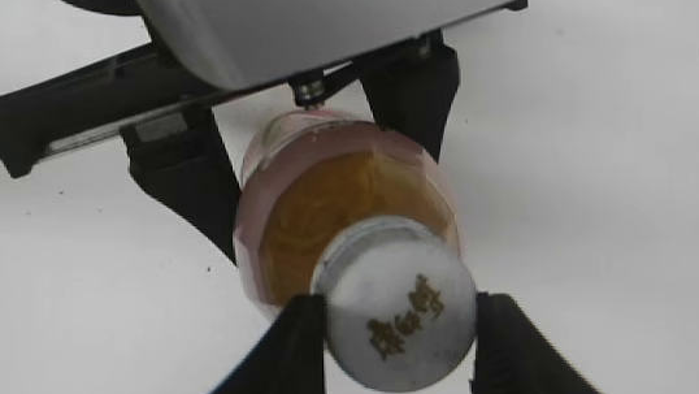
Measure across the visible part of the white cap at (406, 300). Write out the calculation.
Actual span: about 2.4 cm
Endpoints: (328, 324), (472, 280)
Span in the image = sqrt((472 - 328)^2 + (324 - 280)^2) = 151 px
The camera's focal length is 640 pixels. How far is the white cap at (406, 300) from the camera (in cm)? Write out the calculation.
Distance = focal length * actual span / span in the image = 640 * 2.4 / 151 = 10.2 cm
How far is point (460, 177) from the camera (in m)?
0.319
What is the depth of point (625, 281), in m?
0.350
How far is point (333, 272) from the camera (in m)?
0.099
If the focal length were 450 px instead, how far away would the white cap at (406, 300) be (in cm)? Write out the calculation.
Distance = focal length * actual span / span in the image = 450 * 2.4 / 151 = 7.2 cm
